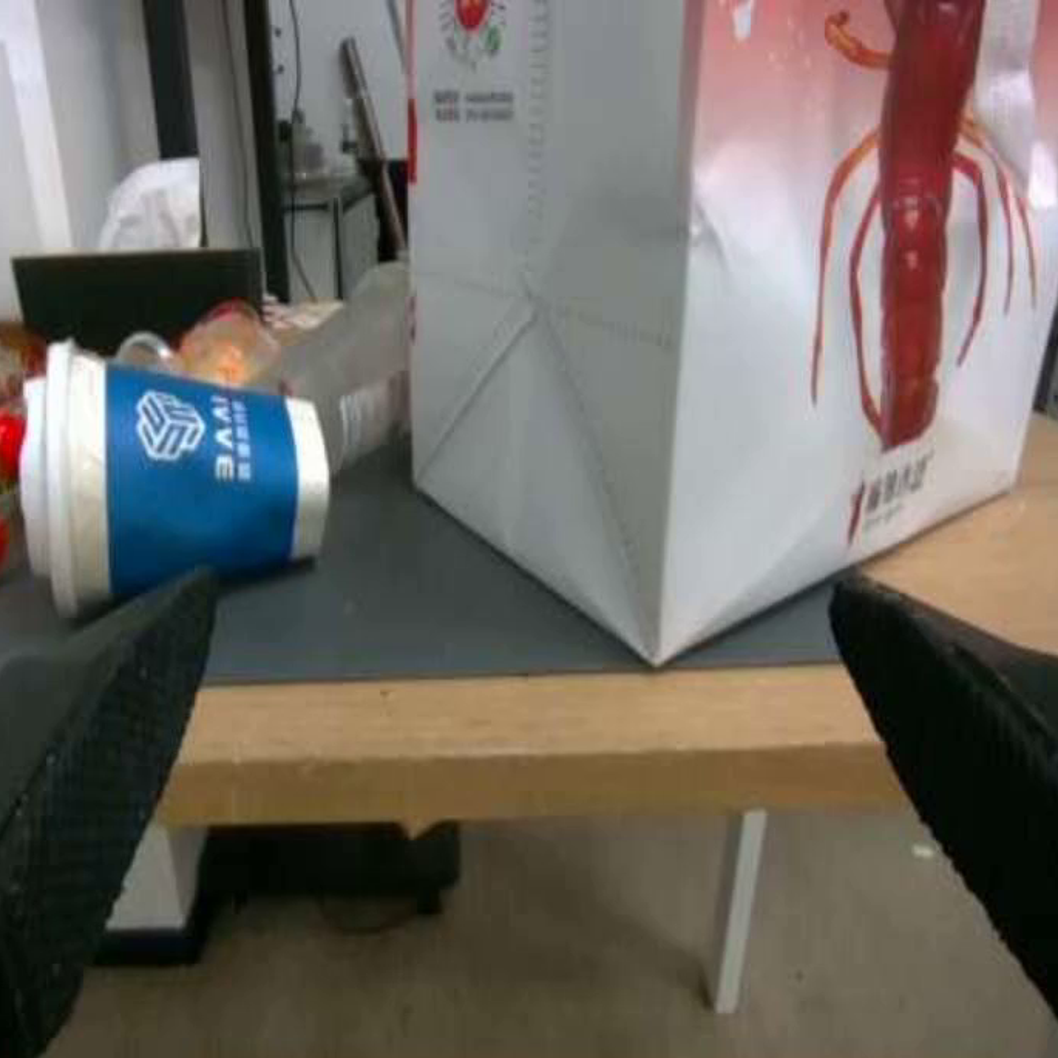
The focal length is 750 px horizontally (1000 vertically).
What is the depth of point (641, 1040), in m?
0.993
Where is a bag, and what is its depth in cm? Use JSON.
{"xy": [671, 311], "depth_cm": 23.3}
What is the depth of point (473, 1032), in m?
1.010
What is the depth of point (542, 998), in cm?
104.9
